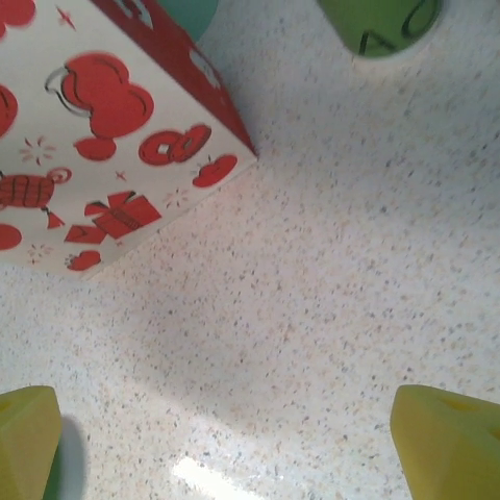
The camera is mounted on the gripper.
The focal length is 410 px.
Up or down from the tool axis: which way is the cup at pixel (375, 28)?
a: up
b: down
a: up
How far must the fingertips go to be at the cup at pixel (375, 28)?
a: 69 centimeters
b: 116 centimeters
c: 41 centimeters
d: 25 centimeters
d: 25 centimeters
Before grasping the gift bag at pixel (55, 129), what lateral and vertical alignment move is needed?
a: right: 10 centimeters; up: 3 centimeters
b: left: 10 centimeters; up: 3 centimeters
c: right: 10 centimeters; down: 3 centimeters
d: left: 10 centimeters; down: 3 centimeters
b: left: 10 centimeters; up: 3 centimeters
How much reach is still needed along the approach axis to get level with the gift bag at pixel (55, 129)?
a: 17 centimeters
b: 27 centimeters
a: 17 centimeters
